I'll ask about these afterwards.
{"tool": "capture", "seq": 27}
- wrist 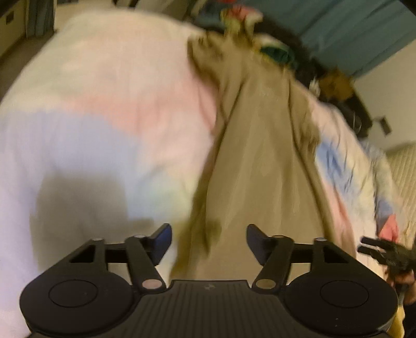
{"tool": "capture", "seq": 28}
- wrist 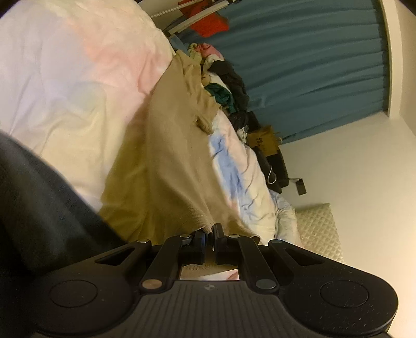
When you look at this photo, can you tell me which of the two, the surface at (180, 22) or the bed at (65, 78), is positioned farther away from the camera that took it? The surface at (180, 22)
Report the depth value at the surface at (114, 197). 242 mm
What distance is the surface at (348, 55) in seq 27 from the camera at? 1183 mm
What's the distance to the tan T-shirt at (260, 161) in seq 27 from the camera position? 344 mm
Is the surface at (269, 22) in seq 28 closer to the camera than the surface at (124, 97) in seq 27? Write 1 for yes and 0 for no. 0
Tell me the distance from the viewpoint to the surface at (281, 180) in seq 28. 1894 mm
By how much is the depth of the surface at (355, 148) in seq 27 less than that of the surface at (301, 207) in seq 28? 1019 mm
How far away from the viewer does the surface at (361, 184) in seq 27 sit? 694 mm
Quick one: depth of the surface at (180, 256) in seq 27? 220 mm
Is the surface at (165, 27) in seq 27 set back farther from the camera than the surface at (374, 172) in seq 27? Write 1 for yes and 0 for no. 0
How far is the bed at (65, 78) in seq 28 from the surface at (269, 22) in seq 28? 1649 mm
